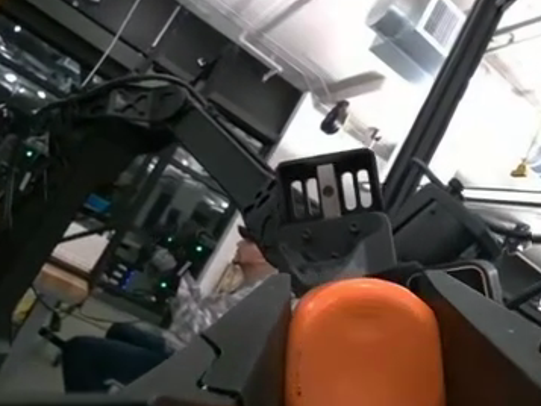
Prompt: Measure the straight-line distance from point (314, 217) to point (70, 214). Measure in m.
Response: 0.302 metres

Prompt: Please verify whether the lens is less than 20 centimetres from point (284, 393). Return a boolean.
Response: True

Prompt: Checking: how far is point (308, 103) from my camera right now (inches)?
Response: 198.2 inches

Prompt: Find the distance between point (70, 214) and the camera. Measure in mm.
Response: 487 millimetres

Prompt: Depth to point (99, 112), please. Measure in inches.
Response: 18.0 inches

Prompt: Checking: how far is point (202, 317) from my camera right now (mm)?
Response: 1818 millimetres

